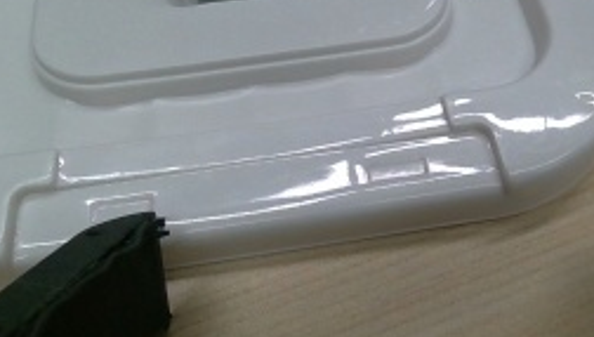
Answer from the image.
(1) what's the real distance pixel column 477, row 326 to the lid at pixel column 248, row 93
Answer in centimetres. Round it.
Solution: approx. 7 cm
(2) How far off is pixel column 293, row 107 from whoever took this picture (centimetres)? Round it.
Solution: approx. 12 cm
(3) Based on this photo, what's the distance between pixel column 239, row 121 and pixel column 104, row 326 (centimetres)? Round it.
Solution: approx. 6 cm
